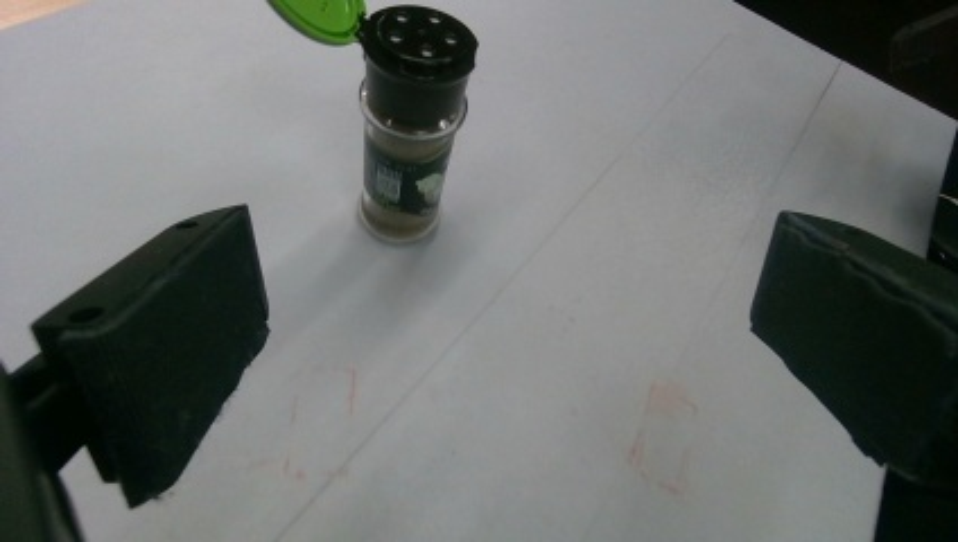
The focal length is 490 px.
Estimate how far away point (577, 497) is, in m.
0.20
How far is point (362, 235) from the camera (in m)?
0.24
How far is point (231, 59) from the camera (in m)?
0.29
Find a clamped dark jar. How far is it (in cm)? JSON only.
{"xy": [421, 46], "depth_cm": 17.1}
